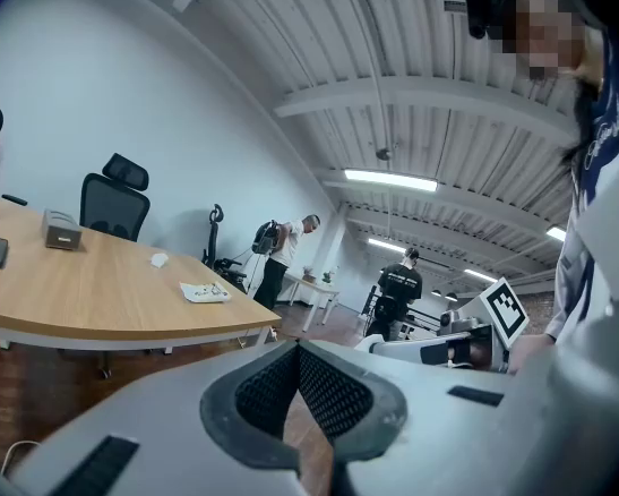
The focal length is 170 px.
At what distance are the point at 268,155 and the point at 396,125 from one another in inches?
69.62

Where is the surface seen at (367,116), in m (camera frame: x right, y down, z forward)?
(0.776, -1.713, 1.896)

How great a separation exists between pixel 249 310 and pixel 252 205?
78.23 inches

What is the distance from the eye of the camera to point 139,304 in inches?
10.90

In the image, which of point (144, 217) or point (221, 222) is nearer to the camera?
point (144, 217)

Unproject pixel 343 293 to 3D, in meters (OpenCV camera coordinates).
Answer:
(1.079, 1.431, 5.226)

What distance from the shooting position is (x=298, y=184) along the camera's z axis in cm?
300.8

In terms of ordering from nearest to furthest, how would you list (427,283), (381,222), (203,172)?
(203,172), (381,222), (427,283)

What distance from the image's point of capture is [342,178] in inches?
131.67

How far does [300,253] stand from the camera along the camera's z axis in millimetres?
3740

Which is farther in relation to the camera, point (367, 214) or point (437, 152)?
point (367, 214)

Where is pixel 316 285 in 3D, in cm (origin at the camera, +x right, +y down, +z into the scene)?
(12.1, 64.7, 287.0)

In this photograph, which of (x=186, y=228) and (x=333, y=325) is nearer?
(x=186, y=228)

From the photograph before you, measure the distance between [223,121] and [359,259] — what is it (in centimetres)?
500.0

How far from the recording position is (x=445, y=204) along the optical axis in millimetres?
2529

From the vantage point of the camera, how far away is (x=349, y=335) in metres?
3.189

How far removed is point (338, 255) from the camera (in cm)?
534.3

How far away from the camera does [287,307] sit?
138.54 inches

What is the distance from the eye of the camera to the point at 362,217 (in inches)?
184.75

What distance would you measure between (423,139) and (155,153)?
3.036m

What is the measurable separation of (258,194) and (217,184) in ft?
2.144

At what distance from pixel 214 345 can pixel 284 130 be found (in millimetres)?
2806

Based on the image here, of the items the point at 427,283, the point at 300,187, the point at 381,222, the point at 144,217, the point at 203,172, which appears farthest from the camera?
the point at 427,283
